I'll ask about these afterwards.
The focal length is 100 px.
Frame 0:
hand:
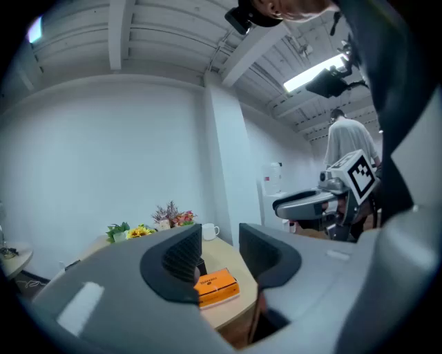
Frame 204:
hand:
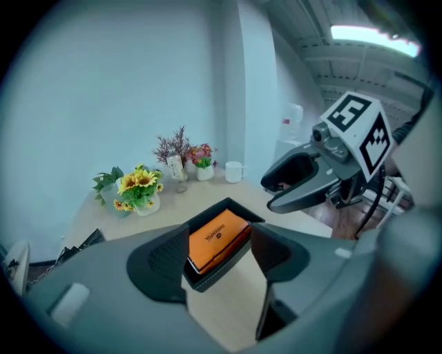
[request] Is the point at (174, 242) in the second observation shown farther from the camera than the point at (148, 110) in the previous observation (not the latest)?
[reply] No.
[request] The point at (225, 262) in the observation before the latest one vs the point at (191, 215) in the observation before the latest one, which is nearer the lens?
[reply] point at (225, 262) in the observation before the latest one
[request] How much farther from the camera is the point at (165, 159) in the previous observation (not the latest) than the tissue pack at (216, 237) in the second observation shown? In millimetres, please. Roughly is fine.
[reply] 854
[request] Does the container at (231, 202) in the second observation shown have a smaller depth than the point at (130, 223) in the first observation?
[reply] Yes.
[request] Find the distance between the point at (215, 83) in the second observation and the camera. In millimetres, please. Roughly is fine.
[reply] 747
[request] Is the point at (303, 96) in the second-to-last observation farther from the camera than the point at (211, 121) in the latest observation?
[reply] Yes.
